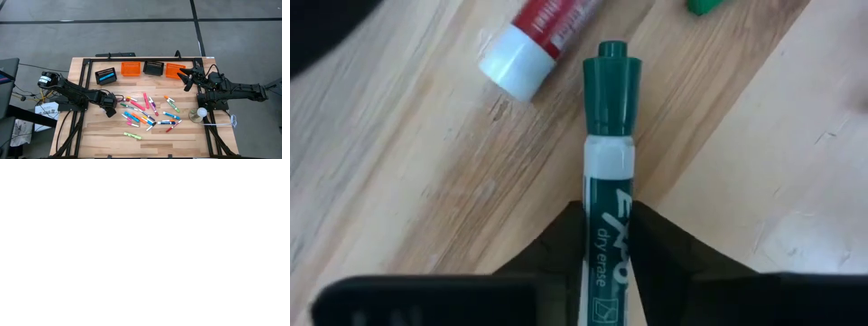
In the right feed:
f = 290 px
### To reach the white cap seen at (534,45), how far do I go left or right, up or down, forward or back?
23 millimetres left / 59 millimetres up / 6 millimetres back

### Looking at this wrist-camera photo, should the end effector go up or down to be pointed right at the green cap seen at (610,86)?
up

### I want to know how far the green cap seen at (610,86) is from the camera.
81 millimetres

